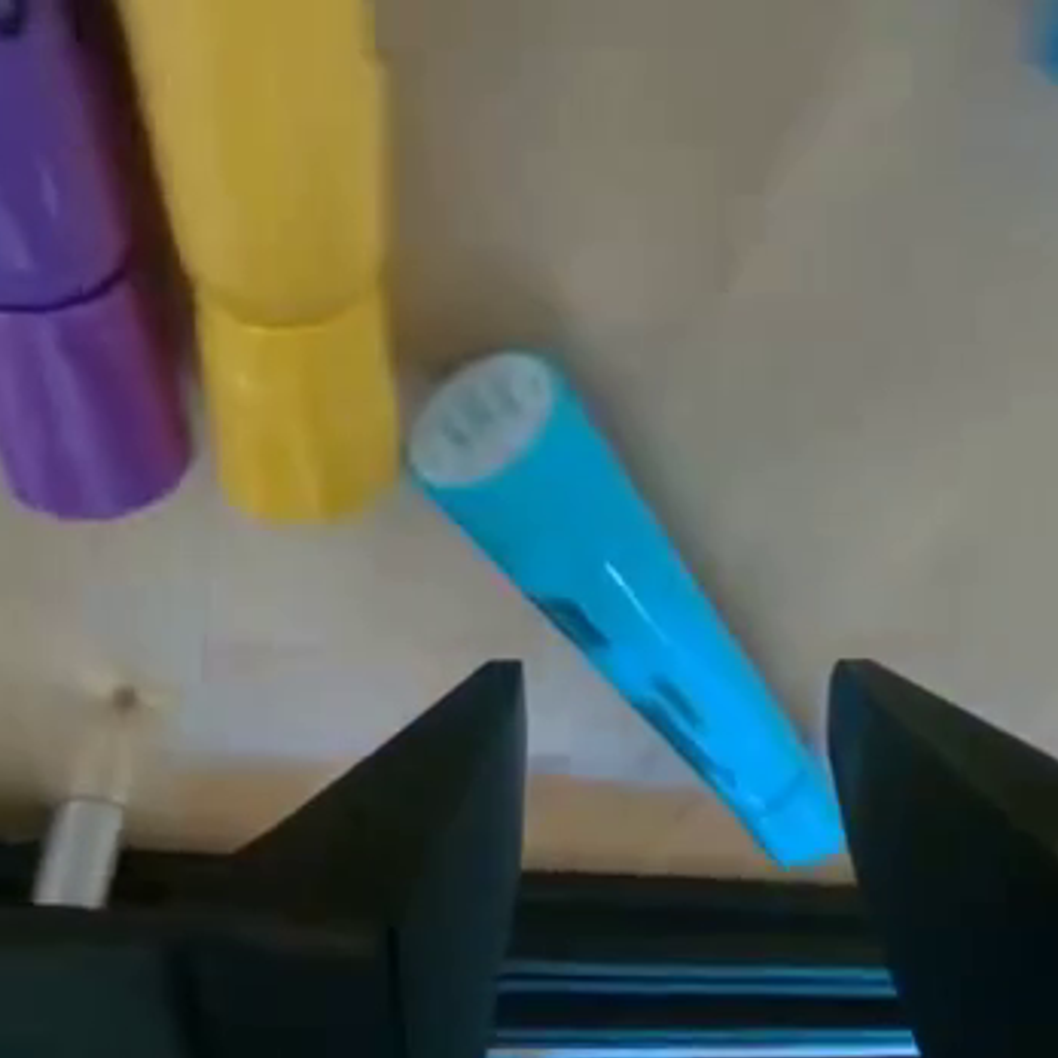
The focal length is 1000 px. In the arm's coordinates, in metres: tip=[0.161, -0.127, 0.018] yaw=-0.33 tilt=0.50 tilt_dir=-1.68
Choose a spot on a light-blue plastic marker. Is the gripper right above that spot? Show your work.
Light-blue plastic marker: pixel (617, 599)
Going straight down, the gripper lands at: (650, 645)
Gap right in the image: about -0.004 m
Gap up in the image: about 0.009 m
Image right, in the arm's axes = (cos(yaw), sin(yaw)) = (cos(-0.33), sin(-0.33)) = (0.946, -0.324)
Image up, in the arm's axes = (-sin(yaw), cos(yaw)) = (0.324, 0.946)
Move = gap right * image right + gap up * image up = -0.004 * (0.946, -0.324) + 0.009 * (0.324, 0.946) = (-0.001, 0.010) m
Goal = tip + move = (0.161, -0.127) + (-0.001, 0.010) = (0.160, -0.117) m
Length of the move = sqrt((-0.001)^2 + 0.010^2) = 0.010 m
Lined up (within 0.02 m)? 0.010 < 0.02, so yes
